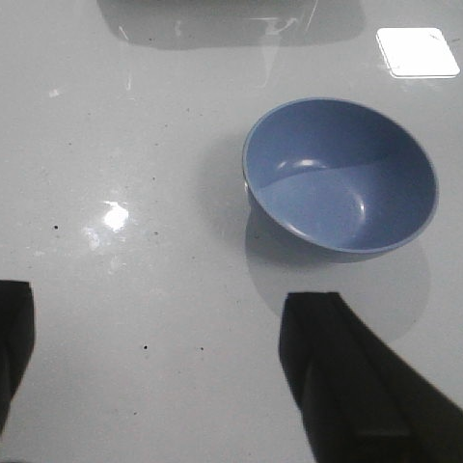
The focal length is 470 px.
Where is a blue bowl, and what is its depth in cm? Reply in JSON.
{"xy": [337, 173], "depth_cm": 39.1}
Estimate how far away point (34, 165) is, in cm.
39.8
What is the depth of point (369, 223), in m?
0.36
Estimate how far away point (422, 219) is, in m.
0.31
